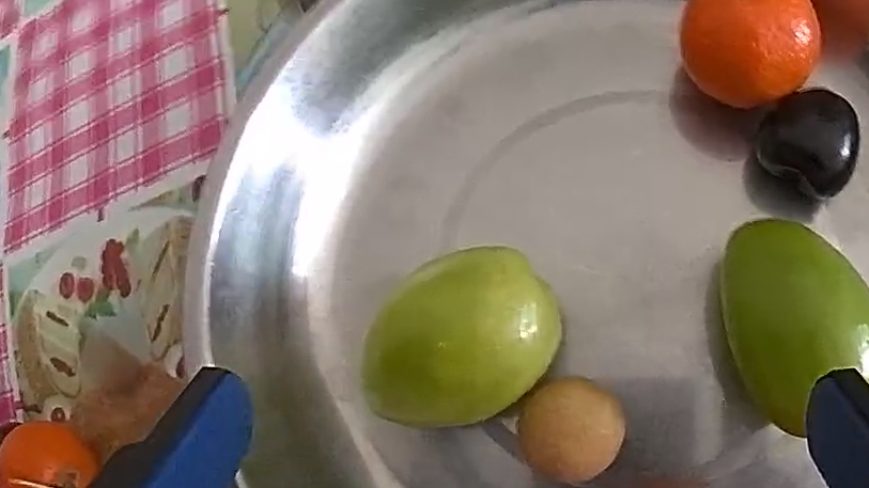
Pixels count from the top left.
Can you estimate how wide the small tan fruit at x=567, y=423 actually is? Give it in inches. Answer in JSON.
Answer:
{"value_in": 1.0}
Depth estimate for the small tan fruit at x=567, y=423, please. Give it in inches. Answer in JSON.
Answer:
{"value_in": 5.7}
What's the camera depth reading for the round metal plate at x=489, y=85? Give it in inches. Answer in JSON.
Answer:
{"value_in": 8.0}
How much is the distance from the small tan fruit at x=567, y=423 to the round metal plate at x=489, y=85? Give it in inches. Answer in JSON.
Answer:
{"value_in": 4.2}
